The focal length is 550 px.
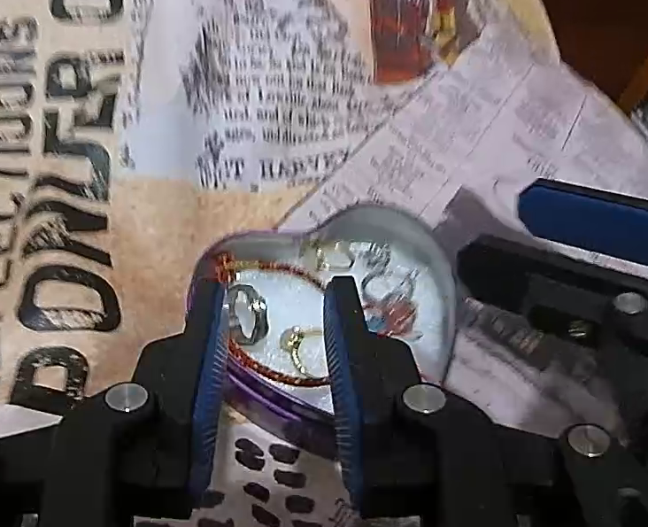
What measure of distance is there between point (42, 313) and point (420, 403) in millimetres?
138

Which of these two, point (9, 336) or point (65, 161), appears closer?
point (9, 336)

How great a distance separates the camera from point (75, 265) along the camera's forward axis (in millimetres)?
184

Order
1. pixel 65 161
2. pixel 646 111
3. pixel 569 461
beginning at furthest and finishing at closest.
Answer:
pixel 646 111
pixel 65 161
pixel 569 461

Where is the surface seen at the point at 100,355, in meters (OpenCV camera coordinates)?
(-0.074, 0.033, 0.171)

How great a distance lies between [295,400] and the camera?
0.558 ft

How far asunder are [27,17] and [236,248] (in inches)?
6.72

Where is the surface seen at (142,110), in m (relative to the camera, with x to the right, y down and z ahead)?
(-0.081, -0.067, 0.225)

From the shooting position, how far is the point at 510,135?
29.6 cm

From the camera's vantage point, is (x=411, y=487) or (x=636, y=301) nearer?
(x=411, y=487)

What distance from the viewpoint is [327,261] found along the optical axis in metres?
0.216

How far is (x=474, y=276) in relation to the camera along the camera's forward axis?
139 mm

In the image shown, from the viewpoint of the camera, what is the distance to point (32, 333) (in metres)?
0.164

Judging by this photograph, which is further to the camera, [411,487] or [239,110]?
[239,110]

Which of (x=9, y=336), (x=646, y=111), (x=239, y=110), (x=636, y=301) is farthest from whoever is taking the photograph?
(x=646, y=111)

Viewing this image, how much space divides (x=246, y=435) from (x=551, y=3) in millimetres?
1881

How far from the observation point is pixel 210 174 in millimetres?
243

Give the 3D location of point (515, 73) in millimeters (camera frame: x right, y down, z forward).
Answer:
(130, -121, 330)

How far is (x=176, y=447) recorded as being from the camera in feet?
0.247

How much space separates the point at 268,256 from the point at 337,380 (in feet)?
0.384

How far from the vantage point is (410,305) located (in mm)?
203

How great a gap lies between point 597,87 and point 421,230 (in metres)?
1.527

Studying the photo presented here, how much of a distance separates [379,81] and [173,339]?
0.248m
